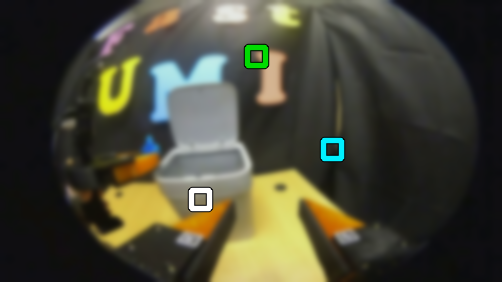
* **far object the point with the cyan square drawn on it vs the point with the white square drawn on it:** the point with the cyan square drawn on it
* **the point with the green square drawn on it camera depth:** 20.7 inches
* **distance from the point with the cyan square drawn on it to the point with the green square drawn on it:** 25.1 inches
